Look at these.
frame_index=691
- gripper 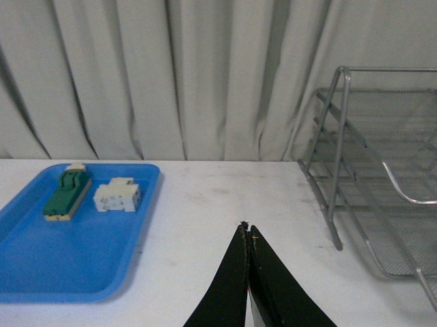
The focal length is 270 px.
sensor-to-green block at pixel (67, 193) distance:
20 inches
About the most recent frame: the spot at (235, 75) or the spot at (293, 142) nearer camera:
the spot at (235, 75)
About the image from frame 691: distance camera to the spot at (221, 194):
22 inches
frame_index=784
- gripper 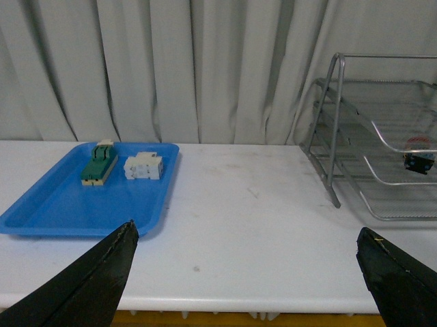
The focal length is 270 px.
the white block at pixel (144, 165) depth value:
23 inches
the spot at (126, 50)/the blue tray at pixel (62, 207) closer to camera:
the blue tray at pixel (62, 207)
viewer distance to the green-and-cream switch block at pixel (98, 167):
23 inches
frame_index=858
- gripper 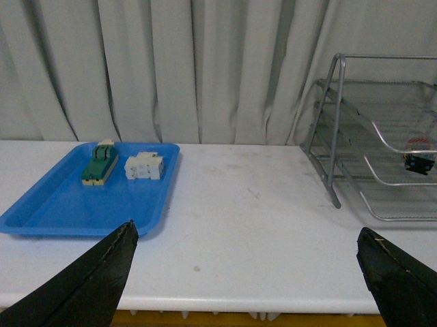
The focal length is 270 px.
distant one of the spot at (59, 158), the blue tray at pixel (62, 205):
the spot at (59, 158)
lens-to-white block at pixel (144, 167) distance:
23 inches
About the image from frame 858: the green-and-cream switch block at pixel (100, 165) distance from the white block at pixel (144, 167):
4 inches
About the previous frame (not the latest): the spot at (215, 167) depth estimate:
26 inches
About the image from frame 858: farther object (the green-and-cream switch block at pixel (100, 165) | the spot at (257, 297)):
the green-and-cream switch block at pixel (100, 165)
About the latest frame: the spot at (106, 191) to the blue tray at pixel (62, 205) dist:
3 inches
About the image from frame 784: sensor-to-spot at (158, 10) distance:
22 inches
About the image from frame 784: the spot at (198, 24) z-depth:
23 inches
